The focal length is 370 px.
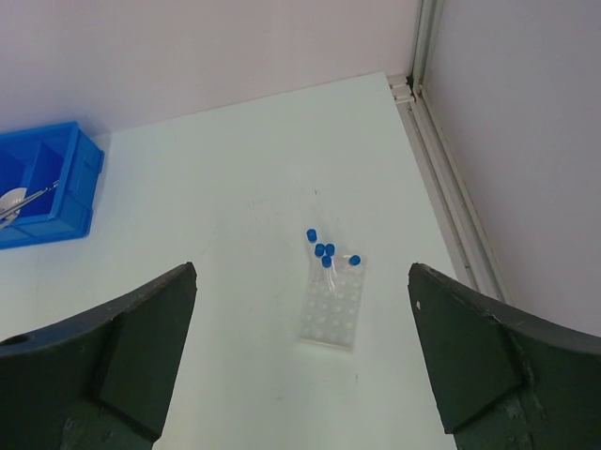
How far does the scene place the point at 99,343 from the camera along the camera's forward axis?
0.08 metres

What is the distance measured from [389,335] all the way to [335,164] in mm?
289

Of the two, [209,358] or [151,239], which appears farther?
[151,239]

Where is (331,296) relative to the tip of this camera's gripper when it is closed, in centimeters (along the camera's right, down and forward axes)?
(4.0, 8.2, 37.6)

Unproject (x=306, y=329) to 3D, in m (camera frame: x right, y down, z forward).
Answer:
(0.003, 0.142, 0.511)

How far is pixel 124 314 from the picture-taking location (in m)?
0.09

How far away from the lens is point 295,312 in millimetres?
523

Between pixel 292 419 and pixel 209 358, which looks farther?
pixel 209 358

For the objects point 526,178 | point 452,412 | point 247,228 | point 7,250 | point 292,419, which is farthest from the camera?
point 7,250

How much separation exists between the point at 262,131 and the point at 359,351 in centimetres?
41.7

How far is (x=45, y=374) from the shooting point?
6.3cm

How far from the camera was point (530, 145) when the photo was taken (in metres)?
0.42

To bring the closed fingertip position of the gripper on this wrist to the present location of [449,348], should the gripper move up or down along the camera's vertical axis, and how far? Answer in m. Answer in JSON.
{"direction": "down", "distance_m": 0.019}

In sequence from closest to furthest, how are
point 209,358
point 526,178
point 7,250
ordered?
point 526,178 < point 209,358 < point 7,250

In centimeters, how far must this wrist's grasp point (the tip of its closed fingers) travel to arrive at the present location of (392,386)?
38.2

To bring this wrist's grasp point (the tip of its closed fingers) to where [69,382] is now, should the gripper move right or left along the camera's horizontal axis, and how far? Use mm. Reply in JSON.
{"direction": "left", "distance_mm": 44}

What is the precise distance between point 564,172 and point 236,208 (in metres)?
0.45

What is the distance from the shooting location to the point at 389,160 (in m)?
0.61

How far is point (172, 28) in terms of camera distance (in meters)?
0.56

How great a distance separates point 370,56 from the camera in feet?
2.17

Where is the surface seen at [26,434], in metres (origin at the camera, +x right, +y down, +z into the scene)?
(-0.048, 0.036, 0.063)

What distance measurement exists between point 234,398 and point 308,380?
0.10 meters

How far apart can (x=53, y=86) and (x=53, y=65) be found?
48 millimetres

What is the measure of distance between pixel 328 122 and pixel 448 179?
0.23 metres

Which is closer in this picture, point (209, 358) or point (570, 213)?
point (570, 213)

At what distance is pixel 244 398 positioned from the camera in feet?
1.59

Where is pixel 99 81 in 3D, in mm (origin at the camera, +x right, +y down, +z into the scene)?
(-354, -253, 626)
